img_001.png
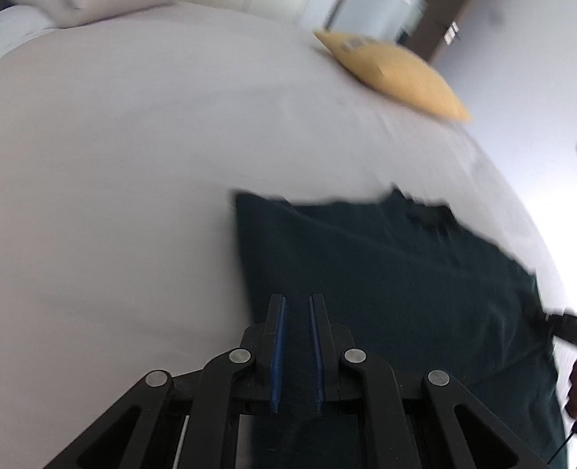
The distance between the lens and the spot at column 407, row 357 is 0.21m.
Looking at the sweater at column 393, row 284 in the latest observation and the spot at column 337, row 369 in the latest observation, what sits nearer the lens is the spot at column 337, row 369 in the latest observation.
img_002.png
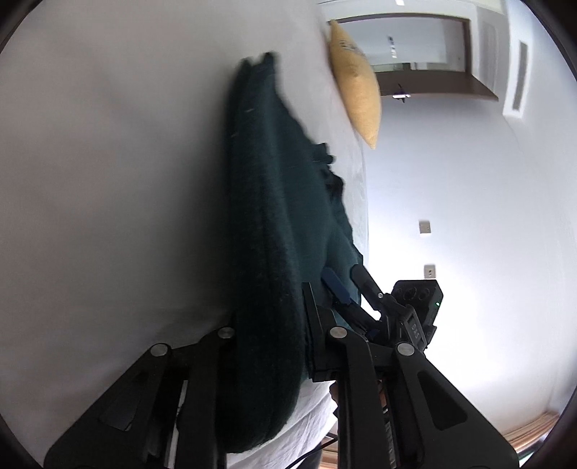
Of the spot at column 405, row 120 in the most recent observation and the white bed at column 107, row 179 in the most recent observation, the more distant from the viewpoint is the spot at column 405, row 120 in the most recent observation.
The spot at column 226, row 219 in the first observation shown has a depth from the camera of 0.24m.
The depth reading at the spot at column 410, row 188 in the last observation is 1.66m.
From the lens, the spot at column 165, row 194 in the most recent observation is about 0.12m away.
